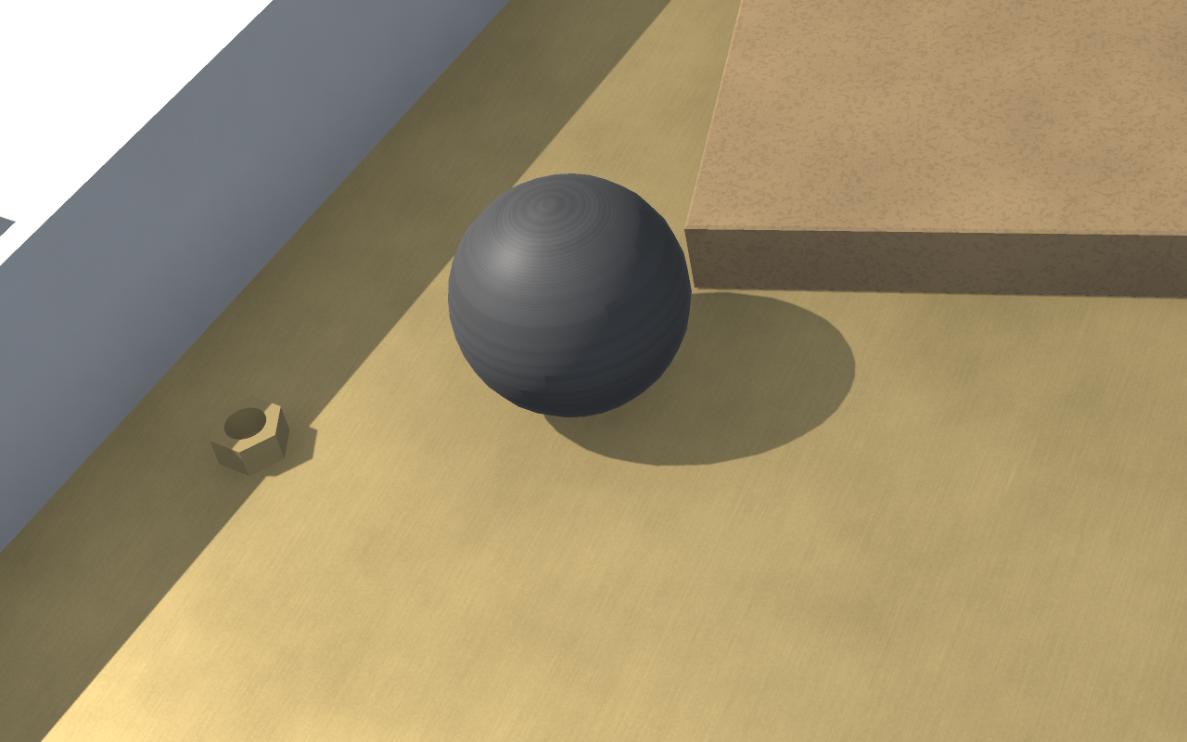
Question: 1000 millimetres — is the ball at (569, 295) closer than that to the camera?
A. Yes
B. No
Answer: A

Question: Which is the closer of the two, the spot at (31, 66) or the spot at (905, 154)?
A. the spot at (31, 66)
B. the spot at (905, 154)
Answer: B

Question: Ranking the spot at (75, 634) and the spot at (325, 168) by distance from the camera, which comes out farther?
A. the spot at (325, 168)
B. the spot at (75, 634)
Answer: A

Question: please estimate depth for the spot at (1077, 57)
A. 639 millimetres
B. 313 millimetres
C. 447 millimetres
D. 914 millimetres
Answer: A

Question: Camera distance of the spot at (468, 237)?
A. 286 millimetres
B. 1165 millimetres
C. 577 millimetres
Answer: C

